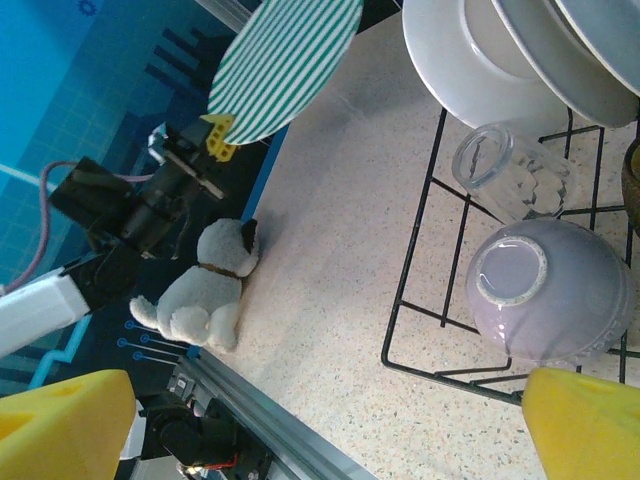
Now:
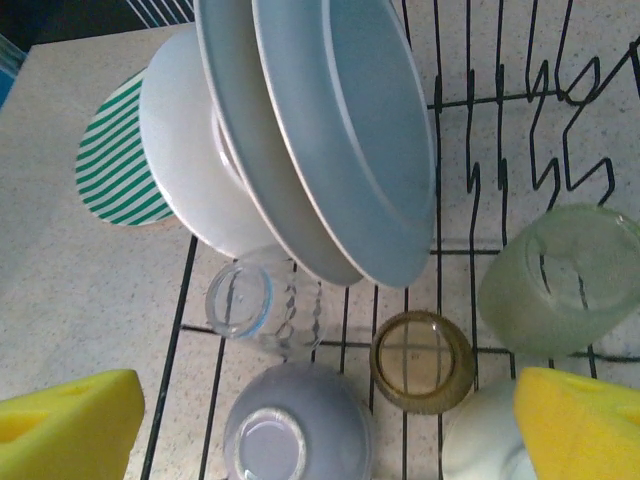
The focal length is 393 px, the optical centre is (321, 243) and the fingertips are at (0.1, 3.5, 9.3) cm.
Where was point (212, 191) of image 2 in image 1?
[459, 69]
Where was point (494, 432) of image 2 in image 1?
out of view
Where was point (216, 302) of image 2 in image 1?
[461, 164]
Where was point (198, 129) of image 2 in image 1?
[449, 16]
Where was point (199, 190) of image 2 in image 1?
[448, 68]
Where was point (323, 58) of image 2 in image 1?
out of view
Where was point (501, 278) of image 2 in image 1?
out of view
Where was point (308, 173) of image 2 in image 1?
out of view
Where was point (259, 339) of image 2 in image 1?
[501, 186]
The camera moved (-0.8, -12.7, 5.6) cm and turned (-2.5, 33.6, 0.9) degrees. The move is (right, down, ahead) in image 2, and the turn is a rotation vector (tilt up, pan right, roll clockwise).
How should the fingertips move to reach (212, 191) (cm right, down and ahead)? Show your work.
Same point in image 1: (459, 69)
Lens distortion: small
With the camera's turn undone = (459, 69) rotated by (2.5, -33.6, -0.9) degrees = (219, 52)
Shift in y = 52 - 191 = -139 px
Pixels from centre = 52 - 243 = -191 px
Depth = (focal length × move down - pixels from centre × move ahead) / shift = (393 × (-12.7) - (-191) × 5.6) / (-139) = (-4991.1 - (-1069.6)) / (-139) = -3921.5 / (-139) = 28.2 cm
Right of the camera = (x - centre x) × depth / focal length = (212 - 321) × 28.2 / 393 = -7.8 cm
Down from the camera = (y - centre y) × depth / focal length = (191 - 243) × 28.2 / 393 = -3.7 cm
Offset = (right, down, depth) - fingertips = (-7.8, -3.7, 28.2) - (0.1, 3.5, 9.3) = (-7.9, -7.2, 18.9) cm
Between the fingers? no
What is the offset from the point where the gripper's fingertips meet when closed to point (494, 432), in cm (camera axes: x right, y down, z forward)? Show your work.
Same point in image 1: out of view, so can't triangulate
Depth ≈ 22.1 cm
Right of the camera ≈ 9.9 cm
Down from the camera ≈ 10.7 cm
Offset = (right, down, depth) - fingertips = (9.9, 10.7, 22.1) - (0.1, 3.5, 9.3) = (9.8, 7.2, 12.8) cm
Between the fingers? no
